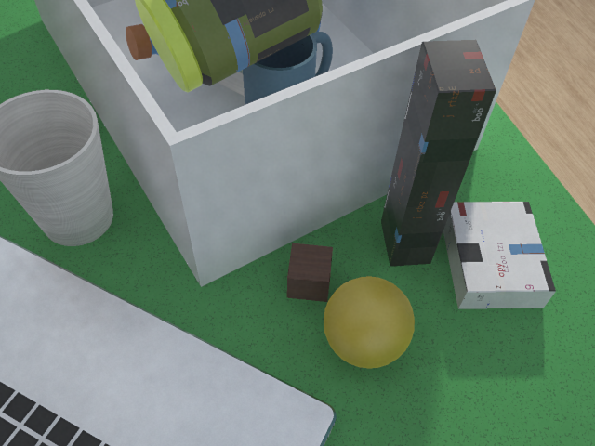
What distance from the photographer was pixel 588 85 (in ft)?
5.99

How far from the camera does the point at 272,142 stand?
41.4cm

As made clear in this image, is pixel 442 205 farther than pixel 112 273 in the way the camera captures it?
No

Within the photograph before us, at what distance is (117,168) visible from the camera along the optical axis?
0.57 m

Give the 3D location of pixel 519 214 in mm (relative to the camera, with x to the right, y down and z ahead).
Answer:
(188, -8, 515)

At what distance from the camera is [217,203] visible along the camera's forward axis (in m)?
0.43

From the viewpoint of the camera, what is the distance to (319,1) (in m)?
0.47

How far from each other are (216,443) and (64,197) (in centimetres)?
21.1

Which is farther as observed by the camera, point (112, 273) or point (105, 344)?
point (112, 273)

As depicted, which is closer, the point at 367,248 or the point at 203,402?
the point at 203,402

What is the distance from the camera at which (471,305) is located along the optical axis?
48.9 centimetres

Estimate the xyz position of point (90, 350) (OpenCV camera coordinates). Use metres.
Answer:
(-0.153, 0.095, 0.456)

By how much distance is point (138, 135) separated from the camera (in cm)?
44.7

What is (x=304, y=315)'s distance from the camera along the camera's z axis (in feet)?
1.60

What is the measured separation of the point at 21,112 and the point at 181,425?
0.27 m

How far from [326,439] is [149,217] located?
0.805 ft

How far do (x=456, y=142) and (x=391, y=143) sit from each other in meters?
0.11
